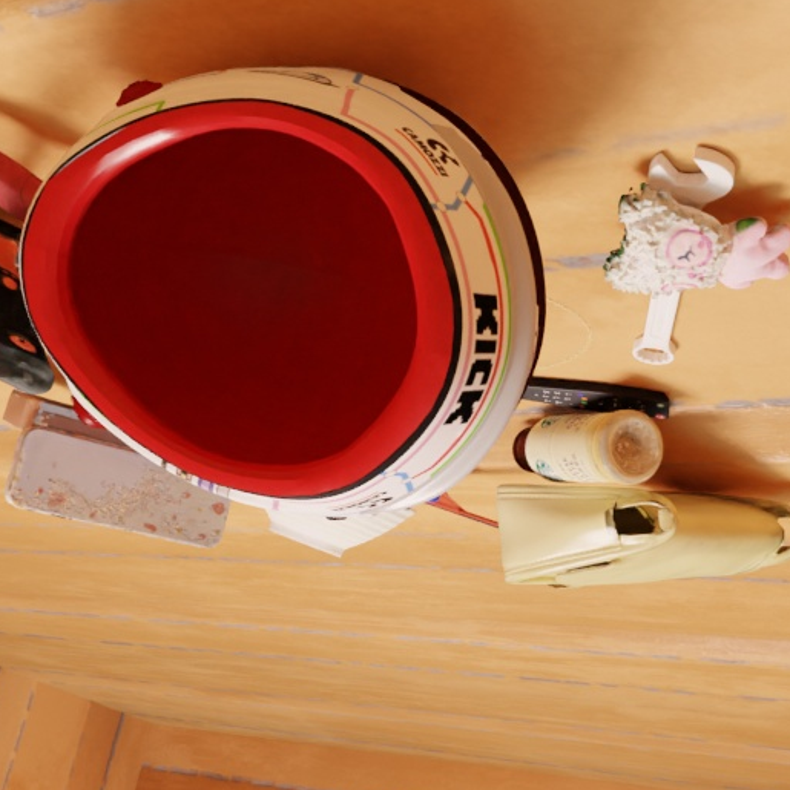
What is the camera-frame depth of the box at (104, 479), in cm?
132.7
